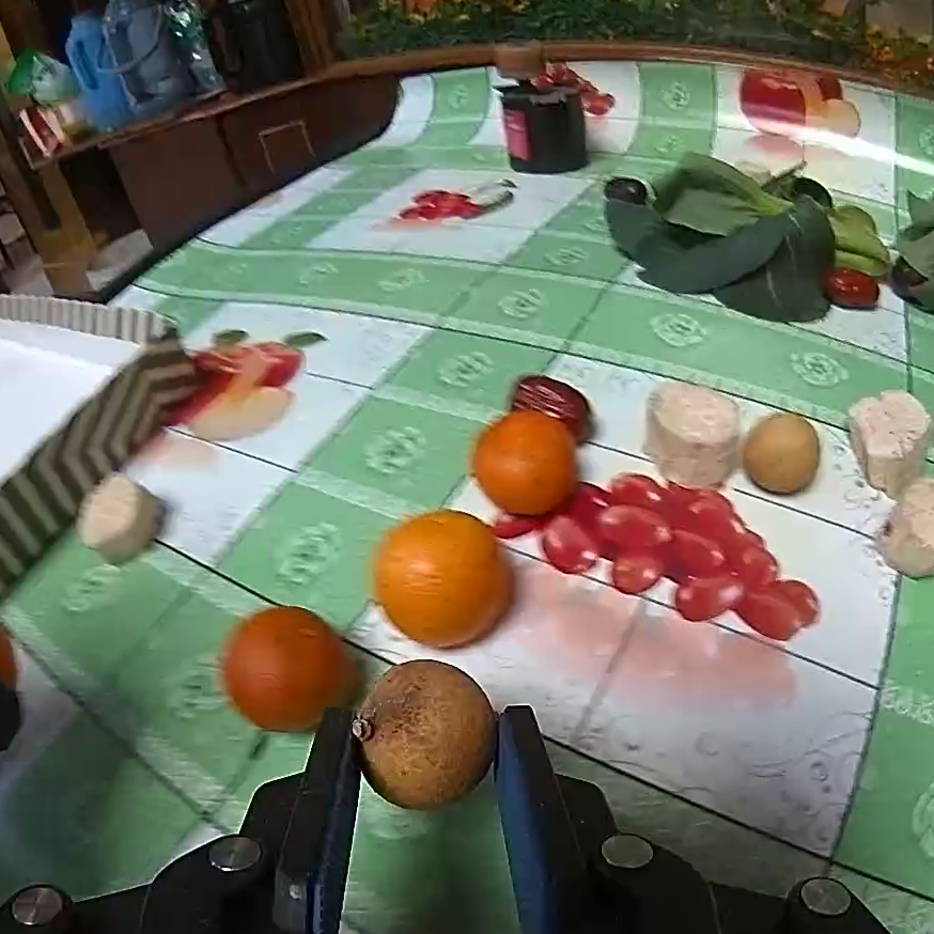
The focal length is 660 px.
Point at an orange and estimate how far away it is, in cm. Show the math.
Position in the image: (441, 570)
Opposite edges: (406, 521), (478, 637)
Span in the image = √((478 - 406)² + (637 - 521)²) = 137 px
Physical span ≈ 3.3 cm
Depth = focal length × physical span / span in the image = 660 × 3.3 / 137 = 15.9 cm
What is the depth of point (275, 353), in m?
0.284
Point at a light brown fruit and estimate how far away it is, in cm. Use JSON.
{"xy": [780, 454], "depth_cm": 16.6}
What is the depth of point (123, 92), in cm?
117.5
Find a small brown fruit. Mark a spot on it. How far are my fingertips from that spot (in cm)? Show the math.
Where the fingertips would meet: at (419, 743), depth ≈ 12.9 cm
Small brown fruit: at (423, 725), depth ≈ 11.1 cm
Forward = object depth - fingertip depth = 11.1 - 12.9 = -1.8 cm
Right of the fingertips ≈ 0.1 cm
Down from the fingertips ≈ -0.8 cm
Total distance = √(forward² + right² + down²) = √((-1.8)² + 0.1² + (-0.8)²) = 2.0 cm
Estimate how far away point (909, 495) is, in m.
0.142
